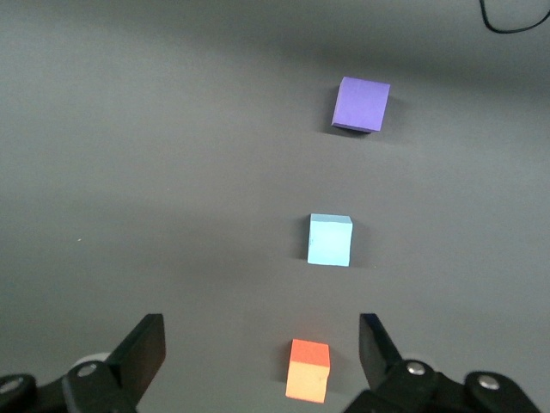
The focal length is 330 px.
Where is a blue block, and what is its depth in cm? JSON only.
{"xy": [329, 230], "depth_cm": 47.0}
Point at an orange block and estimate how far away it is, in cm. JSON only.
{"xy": [310, 359], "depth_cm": 52.4}
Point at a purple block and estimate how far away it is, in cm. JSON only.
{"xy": [362, 101], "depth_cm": 44.5}
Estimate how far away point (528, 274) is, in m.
0.511
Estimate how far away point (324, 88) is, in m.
0.498
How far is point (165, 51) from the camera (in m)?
0.511
